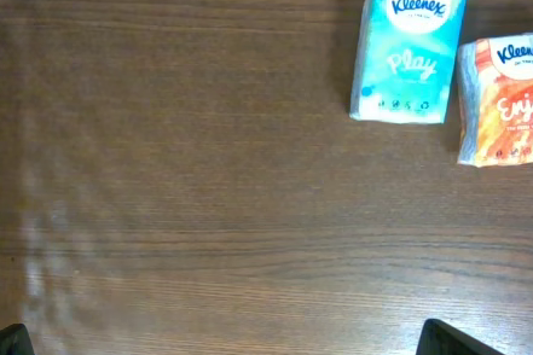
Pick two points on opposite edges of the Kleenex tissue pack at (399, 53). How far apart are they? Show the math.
True size ≈ 5.5 cm
Edge pixels: (358, 48), (453, 61)
Size in pixels = √((453 − 358)² + (61 − 48)²) = 96 px
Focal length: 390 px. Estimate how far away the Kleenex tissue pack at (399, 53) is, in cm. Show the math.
Depth = focal length × true size / size in pixels = 390 × 5.5 / 96 = 22.3 cm
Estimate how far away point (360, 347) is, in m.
0.29
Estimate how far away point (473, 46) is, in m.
0.23
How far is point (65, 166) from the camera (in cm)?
28.8
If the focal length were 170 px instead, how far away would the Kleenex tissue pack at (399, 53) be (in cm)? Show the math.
Depth = focal length × true size / size in pixels = 170 × 5.5 / 96 = 9.7 cm
